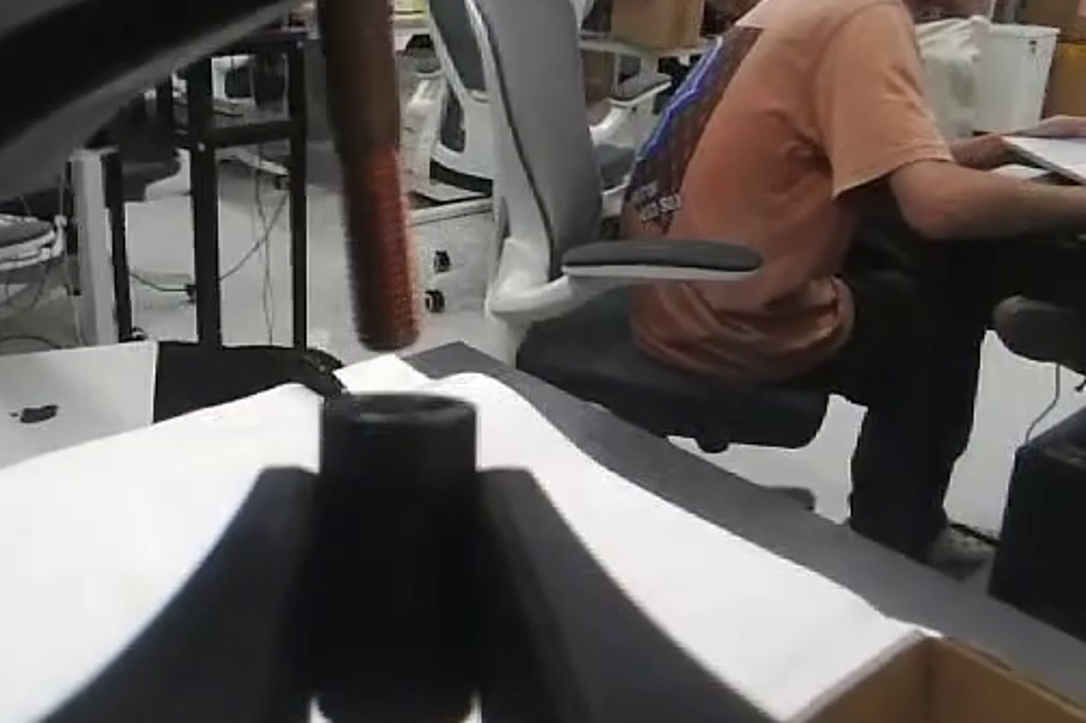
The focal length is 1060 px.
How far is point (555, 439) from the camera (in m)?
0.711
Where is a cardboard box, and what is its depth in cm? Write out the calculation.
Position in the image: (657, 14)
Opposite edges: (609, 14), (702, 14)
Apparent size = 702 - 609 = 93 px
Actual size: about 28.8 cm
Distance = focal length * actual size / apparent size = 1060 * 28.8 / 93 = 328.3 cm
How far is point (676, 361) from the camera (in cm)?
156.9
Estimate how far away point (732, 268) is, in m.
1.307
